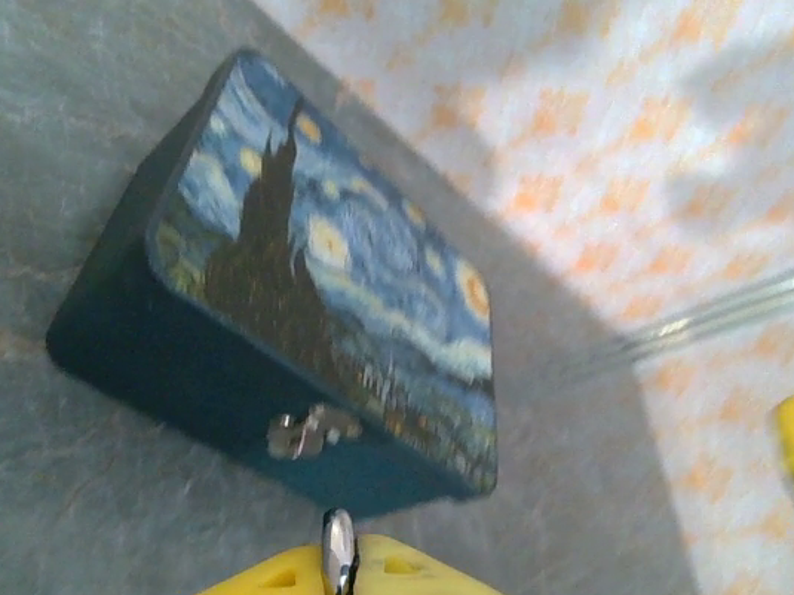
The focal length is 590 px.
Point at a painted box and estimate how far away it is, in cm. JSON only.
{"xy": [266, 300], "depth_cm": 18.1}
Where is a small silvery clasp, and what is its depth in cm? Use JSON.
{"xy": [293, 441], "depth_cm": 20.8}
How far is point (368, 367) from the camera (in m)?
0.208
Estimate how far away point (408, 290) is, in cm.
24.8
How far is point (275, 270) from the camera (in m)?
0.189
